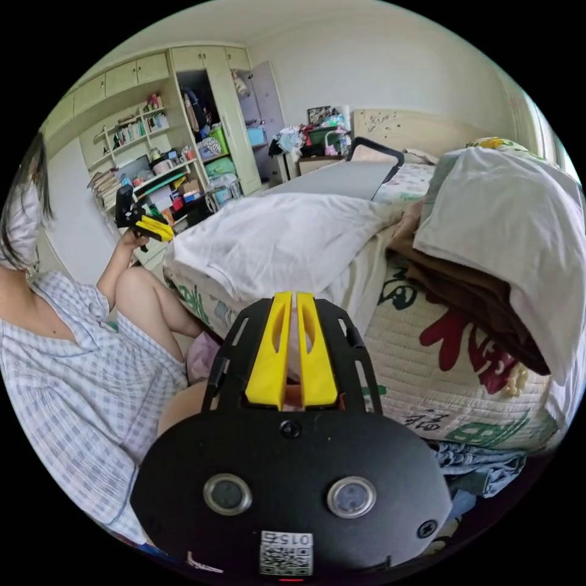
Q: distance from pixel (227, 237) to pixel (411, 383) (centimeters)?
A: roughly 40.6 centimeters
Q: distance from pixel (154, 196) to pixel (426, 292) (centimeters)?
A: roughly 254.9 centimeters
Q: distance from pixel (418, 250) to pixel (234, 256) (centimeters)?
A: roughly 28.8 centimeters
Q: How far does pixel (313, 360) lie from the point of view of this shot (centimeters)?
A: Its depth is about 7.3 centimeters.
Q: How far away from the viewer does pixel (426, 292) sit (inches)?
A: 7.1 inches, roughly.
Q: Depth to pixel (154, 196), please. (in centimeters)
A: Estimated at 145.5 centimeters.
